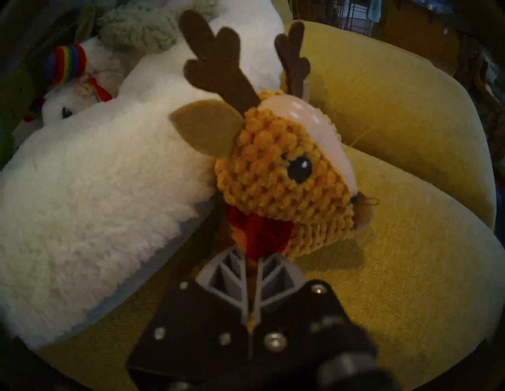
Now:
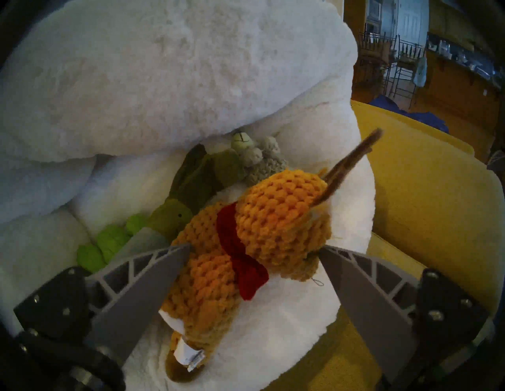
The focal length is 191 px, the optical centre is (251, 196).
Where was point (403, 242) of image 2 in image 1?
[353, 136]
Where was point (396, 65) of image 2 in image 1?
[349, 1]
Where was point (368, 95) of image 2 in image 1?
hidden
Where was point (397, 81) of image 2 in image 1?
[352, 19]
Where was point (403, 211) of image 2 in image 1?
[349, 101]
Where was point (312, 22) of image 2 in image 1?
out of view
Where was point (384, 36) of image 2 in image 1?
out of view
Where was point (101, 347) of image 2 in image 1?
on the gripper
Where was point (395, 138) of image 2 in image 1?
[340, 41]
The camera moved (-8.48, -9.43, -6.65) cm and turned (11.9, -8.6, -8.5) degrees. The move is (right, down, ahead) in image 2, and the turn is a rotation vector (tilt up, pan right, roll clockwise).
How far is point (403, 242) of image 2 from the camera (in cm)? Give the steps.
Match in image 1: (353, 136)
Lens distortion: too large to triangulate
Depth ≈ 32.8 cm
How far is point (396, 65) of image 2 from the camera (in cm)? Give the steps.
Match in image 1: (349, 1)
Lens distortion: too large to triangulate
Depth ≈ 231.6 cm
